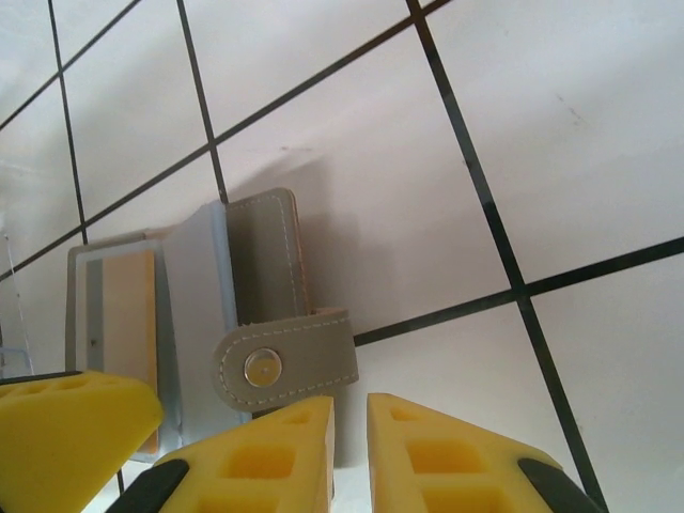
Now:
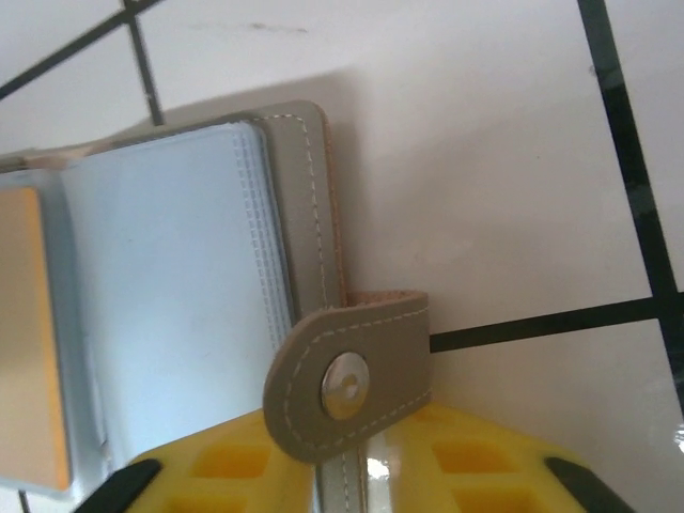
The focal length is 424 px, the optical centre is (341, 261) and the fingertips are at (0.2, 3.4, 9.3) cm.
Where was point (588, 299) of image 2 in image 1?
[473, 295]
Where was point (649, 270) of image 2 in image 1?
[507, 273]
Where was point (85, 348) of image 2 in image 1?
[175, 355]
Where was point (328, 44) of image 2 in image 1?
[320, 155]
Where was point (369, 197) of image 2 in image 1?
[338, 242]
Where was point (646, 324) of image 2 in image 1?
[509, 305]
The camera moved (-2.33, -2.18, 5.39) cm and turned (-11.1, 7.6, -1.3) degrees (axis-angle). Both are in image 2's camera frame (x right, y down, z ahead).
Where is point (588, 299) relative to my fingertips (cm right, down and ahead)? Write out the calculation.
In image 1: (473, 295)
Lens distortion: small
Corrected for the turn = (473, 295) rotated by (11.1, -7.6, 1.3) degrees = (414, 215)
Parallax in x = 414 - 588 = -174 px
Pixels from centre = 414 - 341 = 73 px
Depth = (focal length * move right - pixels from centre * move ahead) / parallax = (424 * (-2.33) - 73 * 5.39) / (-174) = (-987.92 - 393.47) / (-174) = -1381.39 / (-174) = 7.9 cm
Right of the camera = (x - centre x) * depth / focal length = (588 - 341) * 7.9 / 424 = 4.6 cm
Down from the camera = (y - centre y) * depth / focal length = (299 - 261) * 7.9 / 424 = 0.7 cm
From the fingertips = (right, down, depth) - fingertips = (4.6, 0.7, 7.9) - (0.2, 3.4, 9.3) = (4.4, -2.7, -1.4) cm
Is that point where the fingertips would close? no
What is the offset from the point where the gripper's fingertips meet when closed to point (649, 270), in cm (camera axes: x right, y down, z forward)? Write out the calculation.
In image 1: (507, 273)
Lens distortion: small
Corrected for the turn = (507, 273) rotated by (11.1, -7.6, 1.3) degrees = (447, 194)
Parallax in x = 447 - 649 = -202 px
Pixels from centre = 447 - 341 = 106 px
Depth = (focal length * move right - pixels from centre * move ahead) / parallax = (424 * (-2.33) - 106 * 5.39) / (-202) = (-987.92 - 571.34) / (-202) = -1559.26 / (-202) = 7.7 cm
Right of the camera = (x - centre x) * depth / focal length = (649 - 341) * 7.7 / 424 = 5.6 cm
Down from the camera = (y - centre y) * depth / focal length = (270 - 261) * 7.7 / 424 = 0.2 cm
From the fingertips = (right, down, depth) - fingertips = (5.6, 0.2, 7.7) - (0.2, 3.4, 9.3) = (5.4, -3.2, -1.6) cm
Is that point where the fingertips would close? no
